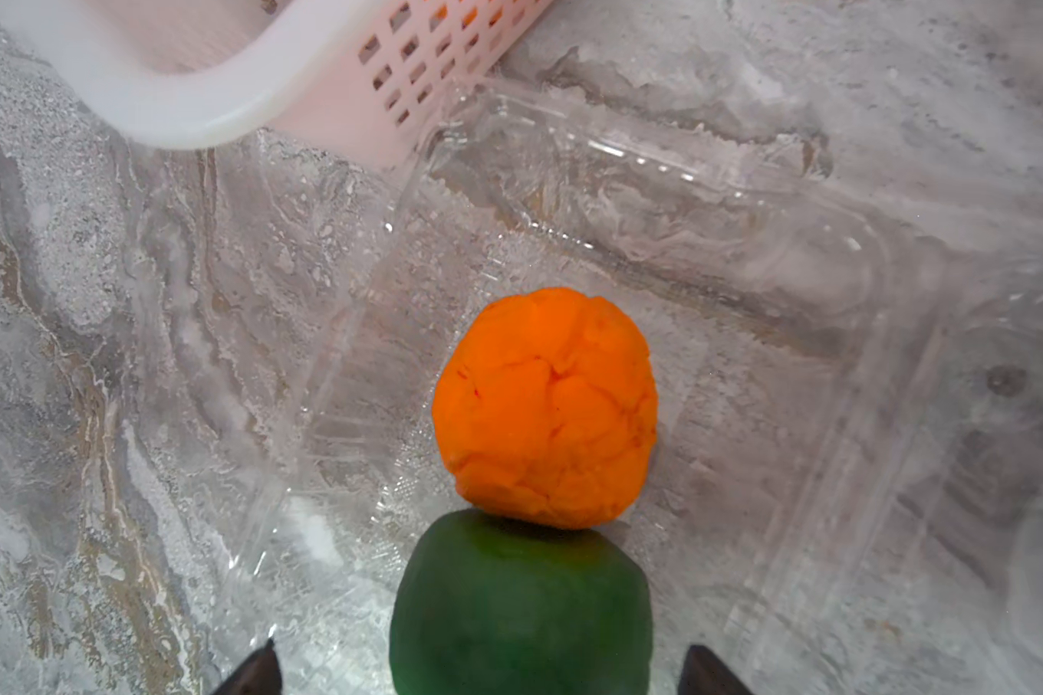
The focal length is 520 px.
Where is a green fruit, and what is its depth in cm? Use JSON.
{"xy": [520, 624], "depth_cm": 11.6}
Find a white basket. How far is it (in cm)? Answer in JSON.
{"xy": [264, 59], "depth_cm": 10.0}
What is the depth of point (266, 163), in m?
0.22
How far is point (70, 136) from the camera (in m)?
0.25
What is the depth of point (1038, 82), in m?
0.16
